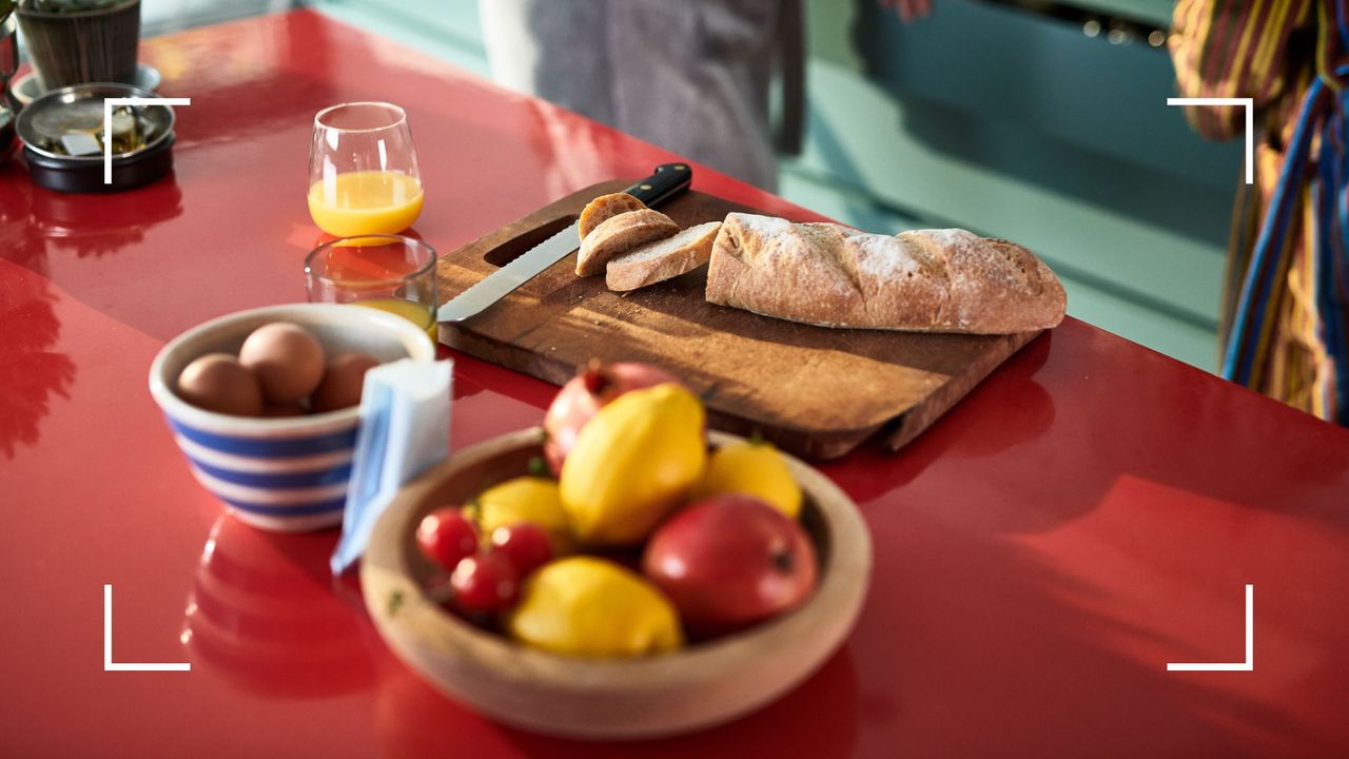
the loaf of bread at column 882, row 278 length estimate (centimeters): 25
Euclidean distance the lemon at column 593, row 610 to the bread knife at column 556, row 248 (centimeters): 59
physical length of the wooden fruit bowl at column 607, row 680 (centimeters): 24
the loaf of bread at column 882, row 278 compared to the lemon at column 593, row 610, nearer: lemon
